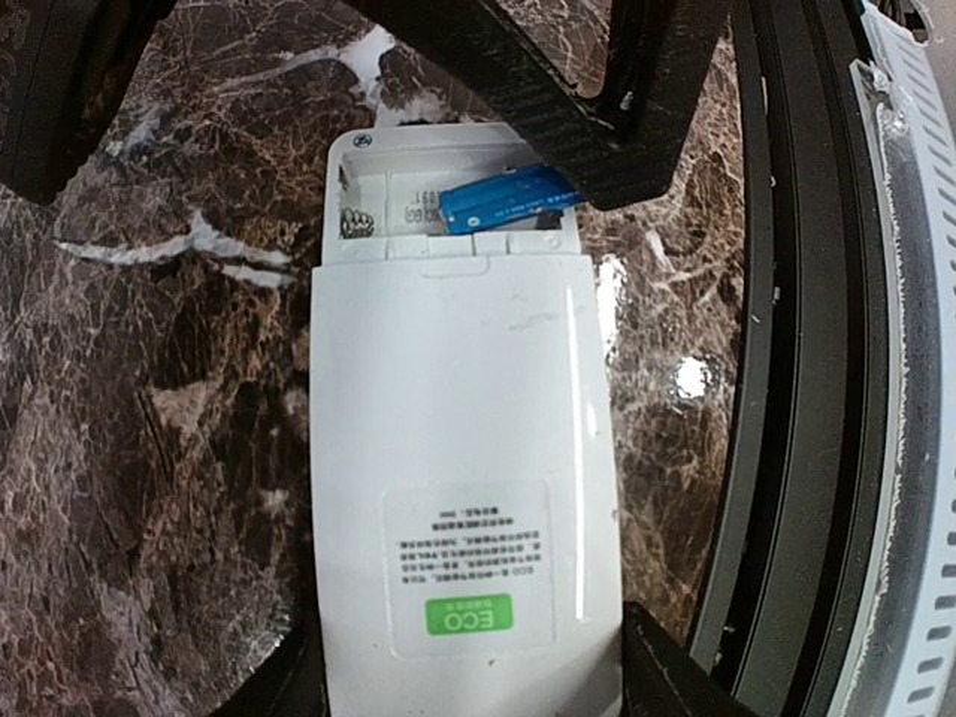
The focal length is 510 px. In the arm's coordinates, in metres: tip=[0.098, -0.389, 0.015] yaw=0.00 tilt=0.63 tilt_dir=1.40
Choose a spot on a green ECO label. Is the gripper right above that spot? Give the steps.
Green ECO label: pixel (468, 614)
Where the gripper would land: (477, 631)
Gap right in the picture ≈ -0.003 m
Gap up in the picture ≈ 0.007 m
Picture right, in the arm's axes = (cos(yaw), sin(yaw)) = (cos(0.00), sin(0.00)) = (1.000, 0.000)
Picture up, in the arm's axes = (-sin(yaw), cos(yaw)) = (0.000, 1.000)
Move = gap right × picture right + gap up × picture up = -0.003 × (1.000, 0.000) + 0.007 × (0.000, 1.000) = (-0.003, 0.007) m
Target = tip + move = (0.098, -0.389) + (-0.003, 0.007) = (0.095, -0.382) m
Distance to move = √((-0.003)² + 0.007²) = 0.008 m
Lined up (within 0.02 m)? 0.008 < 0.02, so yes
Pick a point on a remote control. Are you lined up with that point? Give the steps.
Remote control: pixel (463, 493)
Where the gripper would land: (477, 631)
Gap right in the picture ≈ -0.004 m
Gap up in the picture ≈ 0.029 m
Picture right, in the arm's axes = (cos(yaw), sin(yaw)) = (cos(0.00), sin(0.00)) = (1.000, 0.000)
Picture up, in the arm's axes = (-sin(yaw), cos(yaw)) = (0.000, 1.000)
Move = gap right × picture right + gap up × picture up = -0.004 × (1.000, 0.000) + 0.029 × (0.000, 1.000) = (-0.004, 0.029) m
Target = tip + move = (0.098, -0.389) + (-0.004, 0.029) = (0.094, -0.360) m
Distance to move = √((-0.004)² + 0.029²) = 0.029 m
Lined up (within 0.02 m)? 0.029 ≥ 0.02, so no
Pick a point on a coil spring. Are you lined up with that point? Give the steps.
Coil spring: pixel (356, 221)
Where the gripper would land: (477, 631)
Gap right in the picture ≈ -0.025 m
Gap up in the picture ≈ 0.085 m
Picture right, in the arm's axes = (cos(yaw), sin(yaw)) = (cos(0.00), sin(0.00)) = (1.000, 0.000)
Picture up, in the arm's axes = (-sin(yaw), cos(yaw)) = (0.000, 1.000)
Move = gap right × picture right + gap up × picture up = -0.025 × (1.000, 0.000) + 0.085 × (0.000, 1.000) = (-0.025, 0.085) m
Target = tip + move = (0.098, -0.389) + (-0.025, 0.085) = (0.073, -0.304) m
Distance to move = √((-0.025)² + 0.085²) = 0.089 m
Lined up (within 0.02 m)? 0.089 ≥ 0.02, so no
